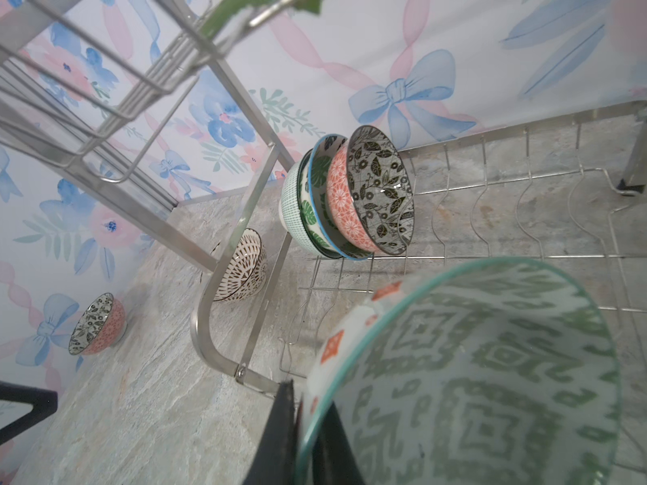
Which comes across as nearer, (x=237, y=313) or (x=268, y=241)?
(x=237, y=313)

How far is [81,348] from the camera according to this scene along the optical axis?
1.612 ft

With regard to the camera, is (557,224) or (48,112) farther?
(48,112)

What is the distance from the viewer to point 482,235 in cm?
30.4

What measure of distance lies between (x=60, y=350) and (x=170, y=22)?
67.5 cm

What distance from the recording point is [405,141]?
0.44 metres

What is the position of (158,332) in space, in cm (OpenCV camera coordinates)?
(-30.5, 15.6, 48.0)

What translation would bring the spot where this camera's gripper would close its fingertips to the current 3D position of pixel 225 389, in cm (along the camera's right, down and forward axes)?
(-12.3, 13.0, 25.6)

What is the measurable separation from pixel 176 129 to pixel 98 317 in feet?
1.35

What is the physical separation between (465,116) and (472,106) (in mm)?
14

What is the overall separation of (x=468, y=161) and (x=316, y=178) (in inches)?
8.97

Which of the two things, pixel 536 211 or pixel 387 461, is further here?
pixel 536 211

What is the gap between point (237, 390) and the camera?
34.0 centimetres

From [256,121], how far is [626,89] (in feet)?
1.35

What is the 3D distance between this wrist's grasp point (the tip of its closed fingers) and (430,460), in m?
0.07

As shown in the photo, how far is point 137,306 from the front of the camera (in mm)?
562

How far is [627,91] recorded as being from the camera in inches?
12.90

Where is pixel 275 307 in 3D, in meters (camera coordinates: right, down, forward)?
(-0.070, 0.087, 0.384)

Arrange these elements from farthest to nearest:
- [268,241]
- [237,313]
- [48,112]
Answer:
1. [48,112]
2. [268,241]
3. [237,313]

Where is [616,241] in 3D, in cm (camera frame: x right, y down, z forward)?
(24.7, -0.1, 24.9)

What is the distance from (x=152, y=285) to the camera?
0.58 metres

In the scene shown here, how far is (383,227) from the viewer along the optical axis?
305mm

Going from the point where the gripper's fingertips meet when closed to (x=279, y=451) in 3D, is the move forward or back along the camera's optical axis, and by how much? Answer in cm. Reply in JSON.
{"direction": "back", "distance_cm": 3.5}

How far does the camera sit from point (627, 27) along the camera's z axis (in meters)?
0.29

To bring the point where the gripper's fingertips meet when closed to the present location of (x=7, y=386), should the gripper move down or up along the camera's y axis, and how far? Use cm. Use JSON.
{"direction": "down", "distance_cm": 5.2}

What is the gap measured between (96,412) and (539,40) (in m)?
0.80

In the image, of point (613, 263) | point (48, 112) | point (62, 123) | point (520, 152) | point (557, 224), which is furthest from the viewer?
point (62, 123)
